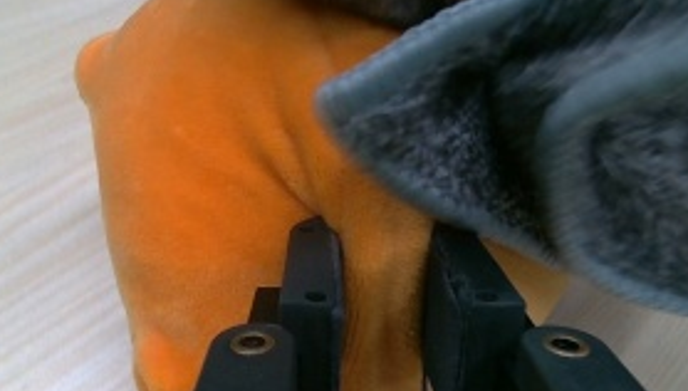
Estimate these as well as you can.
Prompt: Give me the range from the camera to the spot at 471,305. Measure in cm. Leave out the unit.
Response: 7.4

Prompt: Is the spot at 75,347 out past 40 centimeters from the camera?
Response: no

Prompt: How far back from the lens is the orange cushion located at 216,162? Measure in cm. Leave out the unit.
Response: 10.0

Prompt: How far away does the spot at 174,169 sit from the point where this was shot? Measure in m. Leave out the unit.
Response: 0.102

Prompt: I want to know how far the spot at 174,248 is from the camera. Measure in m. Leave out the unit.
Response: 0.102

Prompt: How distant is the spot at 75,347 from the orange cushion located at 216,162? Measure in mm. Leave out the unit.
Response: 110

